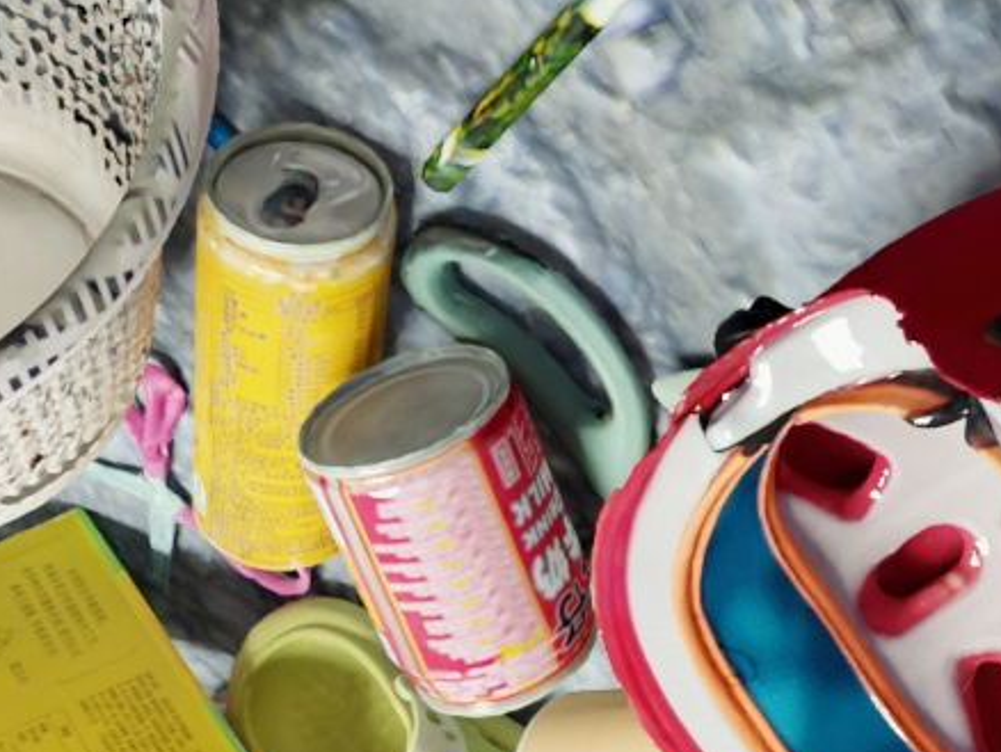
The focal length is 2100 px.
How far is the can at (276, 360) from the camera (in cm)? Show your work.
Endpoints: (296, 123), (285, 574)
Real size ≈ 14.0 cm
Apparent size = √((296 − 285)² + (574 − 123)²) = 451 px
Depth = focal length × real size ÷ apparent size = 2100 × 14.0 ÷ 451 = 65.2 cm
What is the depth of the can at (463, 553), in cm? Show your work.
Endpoints: (378, 363), (533, 703)
Real size ≈ 11.0 cm
Apparent size = √((533 − 378)² + (703 − 363)²) = 374 px
Depth = focal length × real size ÷ apparent size = 2100 × 11.0 ÷ 374 = 61.8 cm
